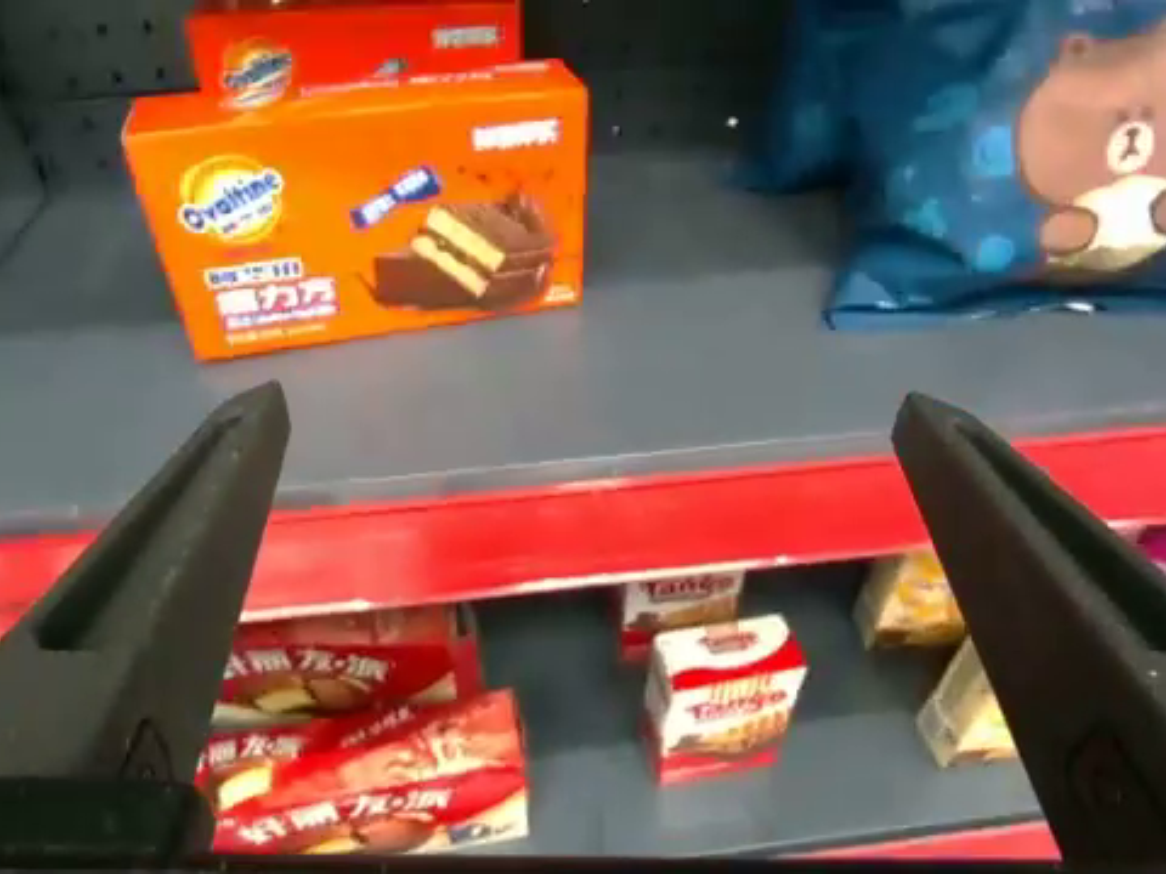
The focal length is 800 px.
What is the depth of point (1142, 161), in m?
0.322
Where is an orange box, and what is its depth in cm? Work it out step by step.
Pixel: (363, 210)
Edge pixels: (152, 230), (585, 190)
Apparent size = √((585 - 152)² + (230 - 190)²) = 435 px
True size ≈ 18.1 cm
Depth = focal length × true size / apparent size = 800 × 18.1 / 435 = 33.3 cm
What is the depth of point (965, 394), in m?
0.327
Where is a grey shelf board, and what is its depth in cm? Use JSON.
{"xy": [693, 375], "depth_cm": 34.9}
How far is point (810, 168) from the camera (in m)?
0.464
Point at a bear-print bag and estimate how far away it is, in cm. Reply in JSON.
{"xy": [1060, 117], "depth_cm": 32.1}
